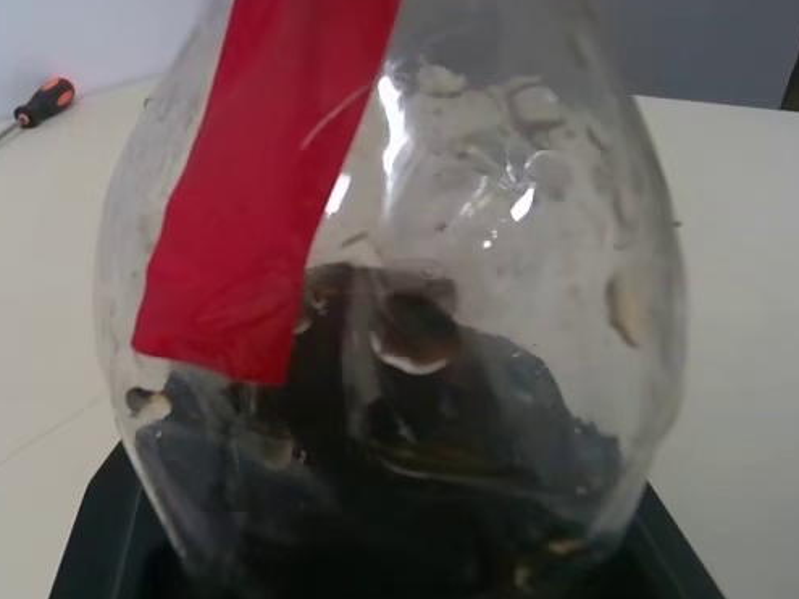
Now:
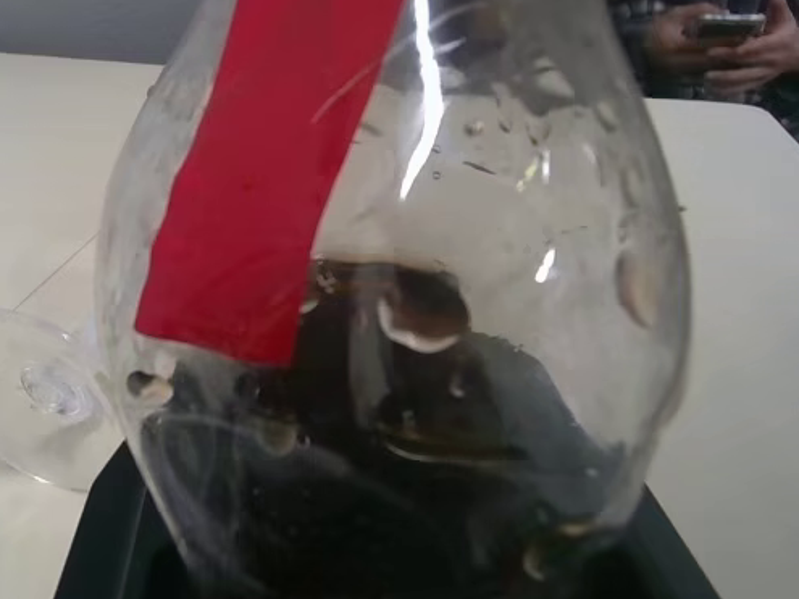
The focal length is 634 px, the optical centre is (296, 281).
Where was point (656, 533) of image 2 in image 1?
on the gripper
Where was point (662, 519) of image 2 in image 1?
on the gripper
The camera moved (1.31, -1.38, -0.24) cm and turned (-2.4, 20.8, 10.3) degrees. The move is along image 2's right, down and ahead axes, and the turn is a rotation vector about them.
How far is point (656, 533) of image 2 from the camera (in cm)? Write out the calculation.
In image 1: it moves with the camera, so can't triangulate
Depth by eye ≈ 6.7 cm
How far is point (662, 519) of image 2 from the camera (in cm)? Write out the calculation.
In image 1: it moves with the camera, so can't triangulate
Depth by eye ≈ 6.9 cm
